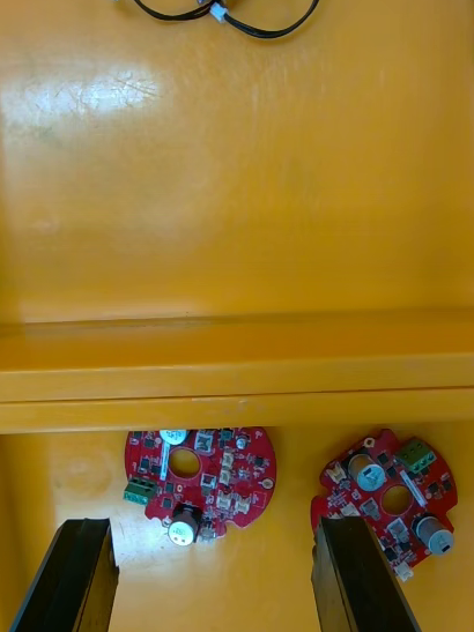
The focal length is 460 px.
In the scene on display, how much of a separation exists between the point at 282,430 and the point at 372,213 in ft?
0.439

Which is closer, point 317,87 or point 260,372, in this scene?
point 260,372

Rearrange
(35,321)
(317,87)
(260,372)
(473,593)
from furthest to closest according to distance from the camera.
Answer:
(473,593) > (35,321) > (317,87) > (260,372)

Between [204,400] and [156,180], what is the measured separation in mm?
117

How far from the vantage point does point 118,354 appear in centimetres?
20.8

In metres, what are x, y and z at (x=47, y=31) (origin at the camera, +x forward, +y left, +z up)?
(0.218, 0.093, 0.140)

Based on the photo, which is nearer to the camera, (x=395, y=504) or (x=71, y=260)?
(x=71, y=260)

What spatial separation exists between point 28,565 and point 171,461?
12.7 centimetres

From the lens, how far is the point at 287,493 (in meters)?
0.282

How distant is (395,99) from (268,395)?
0.527ft

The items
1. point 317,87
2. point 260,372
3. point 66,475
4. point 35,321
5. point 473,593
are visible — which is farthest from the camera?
point 473,593

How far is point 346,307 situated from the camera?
0.254 m

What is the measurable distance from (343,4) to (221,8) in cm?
5.9

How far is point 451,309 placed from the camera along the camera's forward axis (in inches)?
10.08

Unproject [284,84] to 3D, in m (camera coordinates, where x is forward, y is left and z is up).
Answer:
(0.227, -0.024, 0.115)

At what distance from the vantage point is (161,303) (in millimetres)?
252

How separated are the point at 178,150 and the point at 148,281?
0.070 m

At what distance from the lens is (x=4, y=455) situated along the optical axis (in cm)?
27.2

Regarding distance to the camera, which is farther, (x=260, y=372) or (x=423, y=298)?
(x=423, y=298)

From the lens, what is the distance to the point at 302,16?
0.220 meters

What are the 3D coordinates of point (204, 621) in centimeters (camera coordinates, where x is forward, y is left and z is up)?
(30.4, 2.2, -20.7)

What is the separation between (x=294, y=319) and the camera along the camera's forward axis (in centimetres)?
25.0

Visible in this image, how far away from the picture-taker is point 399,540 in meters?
0.279
